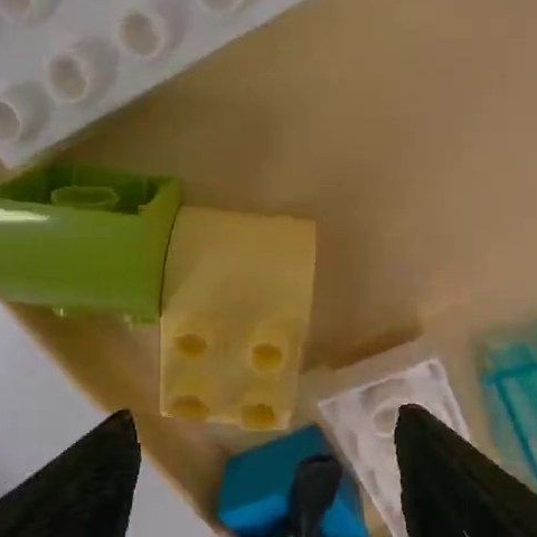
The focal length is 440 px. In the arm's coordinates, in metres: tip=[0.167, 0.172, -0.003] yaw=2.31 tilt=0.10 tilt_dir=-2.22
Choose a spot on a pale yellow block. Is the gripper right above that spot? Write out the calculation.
Pale yellow block: at (237, 320)
Spot straight below the gripper: (269, 403)
Error right in the image: about -0.007 m
Error up in the image: about 0.023 m
Image right, in the arm's axes = (cos(yaw), sin(yaw)) = (cos(2.31), sin(2.31)) = (-0.674, 0.739)
Image up, in the arm's axes = (-sin(yaw), cos(yaw)) = (-0.739, -0.674)
Move = error right * image right + error up * image up = -0.007 * (-0.674, 0.739) + 0.023 * (-0.739, -0.674) = (-0.012, -0.021) m
Goal = tip + move = (0.167, 0.172) + (-0.012, -0.021) = (0.155, 0.151) m
Distance to move = sqrt((-0.012)^2 + (-0.021)^2) = 0.024 m
Lined up (within 0.02 m)? 0.024 >= 0.02, so no
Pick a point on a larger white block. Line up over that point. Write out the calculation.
Larger white block: at (90, 56)
Spot straight below the gripper: (269, 403)
Error right in the image: about -0.035 m
Error up in the image: about 0.076 m
Image right, in the arm's axes = (cos(yaw), sin(yaw)) = (cos(2.31), sin(2.31)) = (-0.674, 0.739)
Image up, in the arm's axes = (-sin(yaw), cos(yaw)) = (-0.739, -0.674)
Move = error right * image right + error up * image up = -0.035 * (-0.674, 0.739) + 0.076 * (-0.739, -0.674) = (-0.033, -0.077) m
Goal = tip + move = (0.167, 0.172) + (-0.033, -0.077) = (0.134, 0.095) m
Distance to move = sqrt((-0.033)^2 + (-0.077)^2) = 0.084 m
Lined up already (within 0.02 m)? 0.084 >= 0.02, so no
